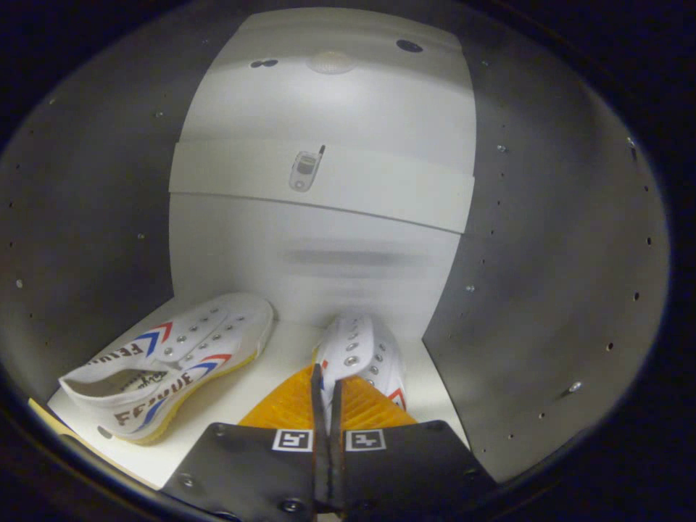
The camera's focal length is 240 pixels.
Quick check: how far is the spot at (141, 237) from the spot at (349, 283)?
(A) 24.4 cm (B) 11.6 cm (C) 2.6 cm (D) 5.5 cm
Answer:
A
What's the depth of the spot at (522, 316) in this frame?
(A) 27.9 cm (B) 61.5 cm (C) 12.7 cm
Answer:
C
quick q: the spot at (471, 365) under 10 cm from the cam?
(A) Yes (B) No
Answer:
B
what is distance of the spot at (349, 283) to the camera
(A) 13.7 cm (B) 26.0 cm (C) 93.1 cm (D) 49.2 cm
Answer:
B
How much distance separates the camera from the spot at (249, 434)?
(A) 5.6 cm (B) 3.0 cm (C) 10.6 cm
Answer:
A
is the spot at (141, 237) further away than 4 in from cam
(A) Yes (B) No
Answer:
A
